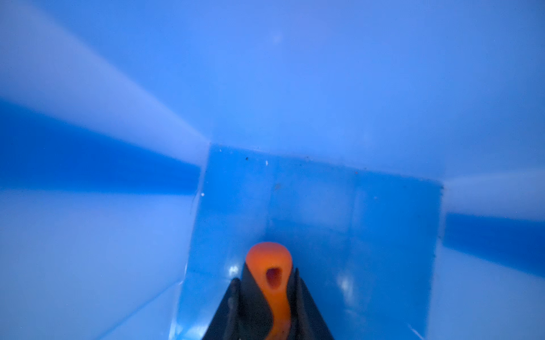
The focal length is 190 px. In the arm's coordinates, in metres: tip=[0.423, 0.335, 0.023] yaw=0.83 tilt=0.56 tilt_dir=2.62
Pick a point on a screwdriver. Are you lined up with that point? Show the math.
Screwdriver: pixel (270, 265)
Where the gripper would land: (265, 286)
Offset right in the image ≈ 0.003 m
Offset up in the image ≈ 0.014 m
Image right, in the arm's axes = (cos(yaw), sin(yaw)) = (cos(0.83), sin(0.83)) = (0.675, 0.738)
Image up, in the arm's axes = (-sin(yaw), cos(yaw)) = (-0.738, 0.675)
Move = offset right × image right + offset up × image up = 0.003 × (0.675, 0.738) + 0.014 × (-0.738, 0.675) = (-0.008, 0.012) m
New position = tip + move = (0.423, 0.335) + (-0.008, 0.012) = (0.415, 0.347) m
Distance to move = √((-0.008)² + 0.012²) = 0.014 m
Lined up (within 0.02 m)? 0.014 < 0.02, so yes
